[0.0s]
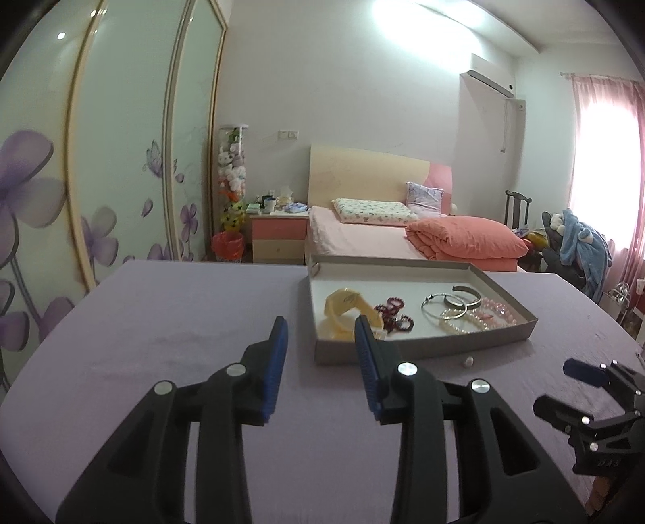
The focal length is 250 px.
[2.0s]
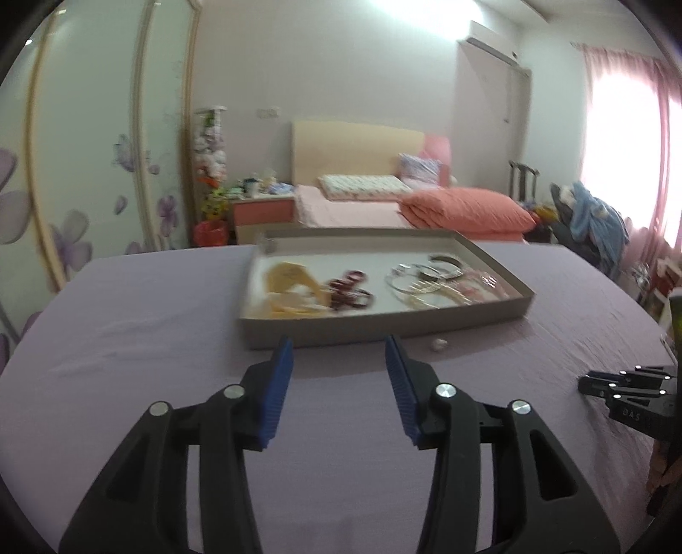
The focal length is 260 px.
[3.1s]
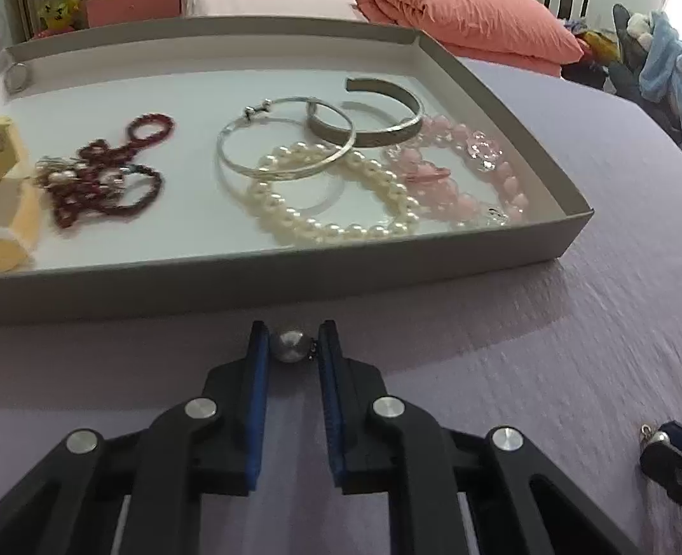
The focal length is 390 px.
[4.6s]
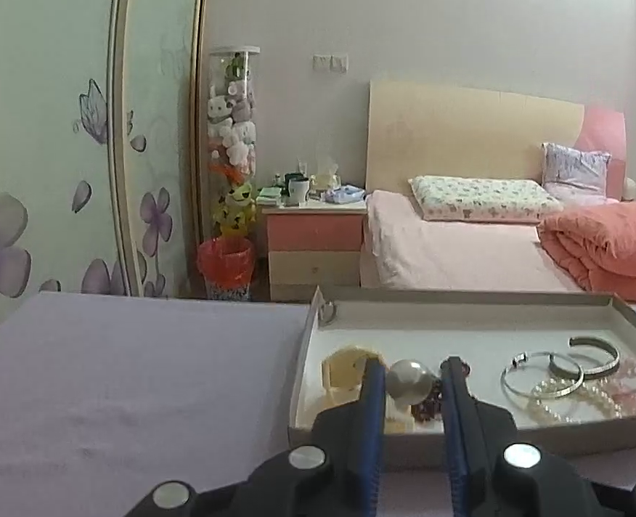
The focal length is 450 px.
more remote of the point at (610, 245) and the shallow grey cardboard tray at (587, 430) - The point at (610, 245).
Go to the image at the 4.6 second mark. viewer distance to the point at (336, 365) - 32 centimeters.
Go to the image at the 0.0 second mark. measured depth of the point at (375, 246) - 145 centimeters.
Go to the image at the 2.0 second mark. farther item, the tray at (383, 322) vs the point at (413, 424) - The tray at (383, 322).
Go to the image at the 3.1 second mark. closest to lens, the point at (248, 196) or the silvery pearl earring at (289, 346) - The silvery pearl earring at (289, 346).
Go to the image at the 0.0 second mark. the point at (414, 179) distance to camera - 219 centimeters.
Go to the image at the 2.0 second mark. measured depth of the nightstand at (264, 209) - 180 centimeters.
